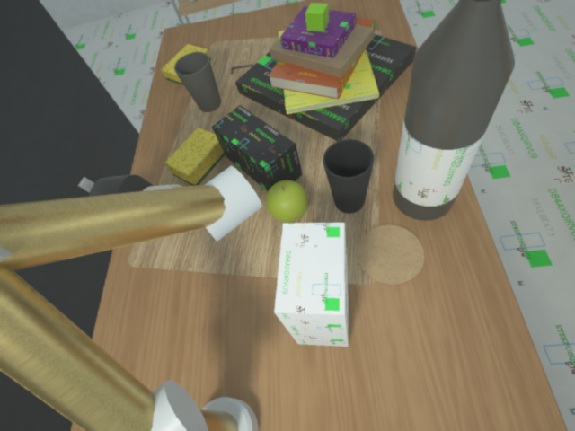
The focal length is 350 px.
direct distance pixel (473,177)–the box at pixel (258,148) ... 123.2 cm
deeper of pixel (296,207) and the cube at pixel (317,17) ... The cube at pixel (317,17)
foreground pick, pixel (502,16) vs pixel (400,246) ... Pixel (502,16)
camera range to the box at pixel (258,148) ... 52.6 cm
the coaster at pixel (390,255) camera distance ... 48.5 cm
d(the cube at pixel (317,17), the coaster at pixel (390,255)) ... 40.4 cm
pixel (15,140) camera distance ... 72.2 cm
